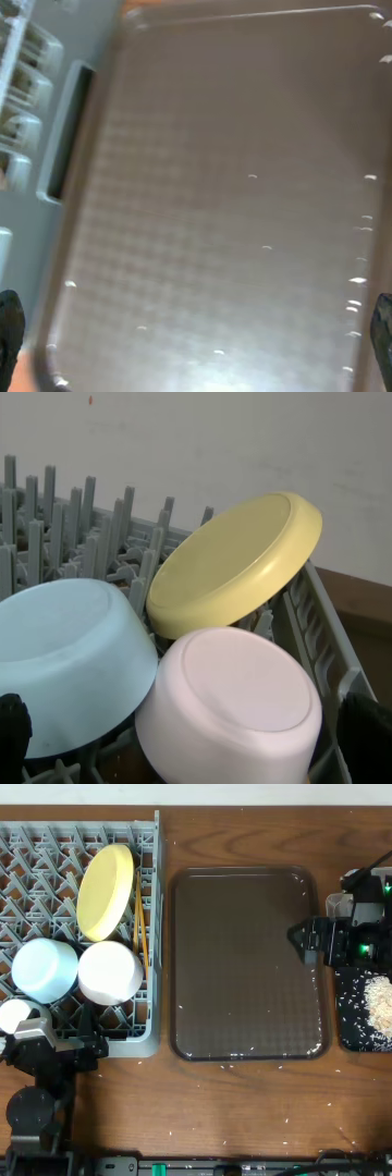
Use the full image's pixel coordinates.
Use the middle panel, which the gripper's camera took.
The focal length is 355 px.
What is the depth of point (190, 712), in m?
0.18
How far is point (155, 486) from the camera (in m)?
0.58
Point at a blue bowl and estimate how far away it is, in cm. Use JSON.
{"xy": [55, 654], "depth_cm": 17.6}
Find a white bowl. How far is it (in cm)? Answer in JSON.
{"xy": [231, 702], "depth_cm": 19.2}
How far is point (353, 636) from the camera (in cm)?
45.2
